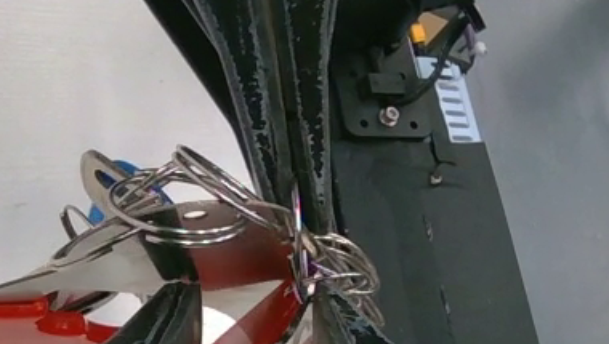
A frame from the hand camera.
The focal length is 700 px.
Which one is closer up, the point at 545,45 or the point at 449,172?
point at 449,172
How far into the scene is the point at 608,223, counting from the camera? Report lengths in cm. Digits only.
55
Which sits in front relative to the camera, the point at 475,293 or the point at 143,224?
point at 143,224
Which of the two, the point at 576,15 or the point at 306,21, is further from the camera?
point at 576,15
